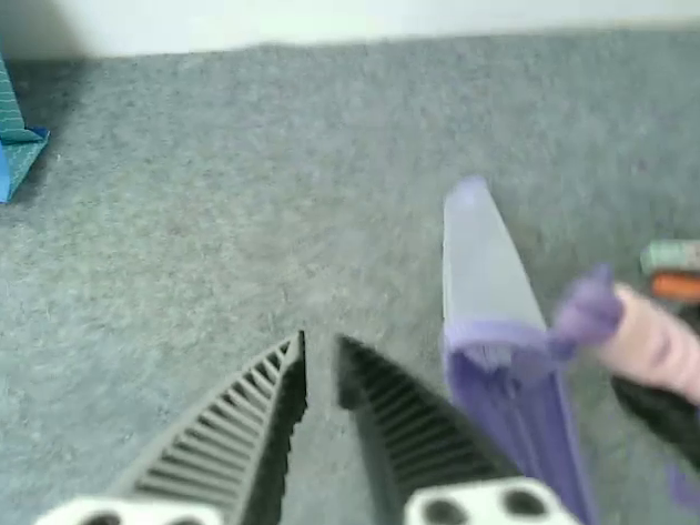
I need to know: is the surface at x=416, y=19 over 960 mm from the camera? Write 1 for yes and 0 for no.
0

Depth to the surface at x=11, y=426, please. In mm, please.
333 mm.

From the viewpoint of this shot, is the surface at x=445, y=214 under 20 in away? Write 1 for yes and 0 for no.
1

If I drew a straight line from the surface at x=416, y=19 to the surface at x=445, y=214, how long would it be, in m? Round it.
0.19 m.

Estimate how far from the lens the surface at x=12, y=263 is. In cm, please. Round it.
38 cm.

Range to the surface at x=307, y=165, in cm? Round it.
41 cm.

